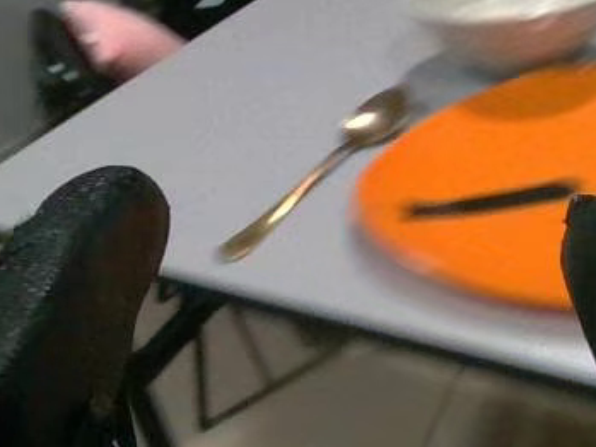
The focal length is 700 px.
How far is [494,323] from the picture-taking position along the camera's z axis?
30.6 centimetres

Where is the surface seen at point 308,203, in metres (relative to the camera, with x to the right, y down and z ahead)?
(0.006, -0.012, 0.407)

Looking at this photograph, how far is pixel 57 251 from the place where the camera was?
0.237ft

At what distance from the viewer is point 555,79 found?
1.460 ft

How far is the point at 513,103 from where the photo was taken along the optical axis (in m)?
0.43

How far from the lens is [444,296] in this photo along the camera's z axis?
32.7 cm

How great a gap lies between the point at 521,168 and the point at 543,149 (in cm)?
2.1

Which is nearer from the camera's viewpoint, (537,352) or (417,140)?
(537,352)

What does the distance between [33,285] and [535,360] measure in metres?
0.25

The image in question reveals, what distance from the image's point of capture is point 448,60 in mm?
515

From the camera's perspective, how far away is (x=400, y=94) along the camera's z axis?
47.8cm

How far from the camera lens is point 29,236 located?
0.248 feet

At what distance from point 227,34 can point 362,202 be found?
375 mm

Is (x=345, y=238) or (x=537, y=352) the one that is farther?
(x=345, y=238)

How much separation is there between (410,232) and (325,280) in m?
0.05

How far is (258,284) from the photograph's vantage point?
364 millimetres

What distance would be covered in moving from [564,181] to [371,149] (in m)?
0.12

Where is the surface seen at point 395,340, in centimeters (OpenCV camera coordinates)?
(4.4, 5.2, 31.9)

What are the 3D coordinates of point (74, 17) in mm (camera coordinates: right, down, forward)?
(-303, -279, 922)

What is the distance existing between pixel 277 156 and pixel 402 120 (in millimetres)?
86
